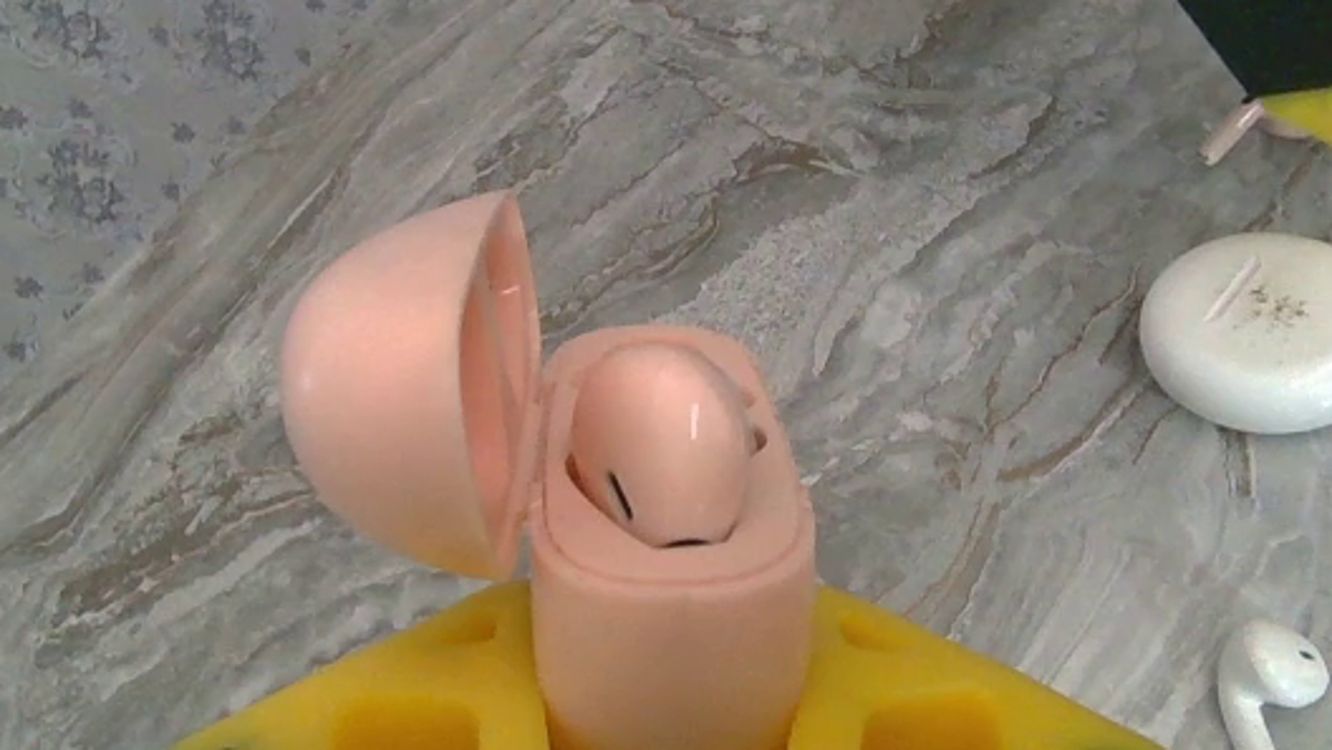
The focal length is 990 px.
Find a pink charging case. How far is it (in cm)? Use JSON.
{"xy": [672, 635], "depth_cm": 6.1}
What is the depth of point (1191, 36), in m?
0.302
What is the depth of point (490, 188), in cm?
41.2
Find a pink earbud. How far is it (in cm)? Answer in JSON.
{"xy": [649, 433], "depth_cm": 6.7}
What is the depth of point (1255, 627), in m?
0.184
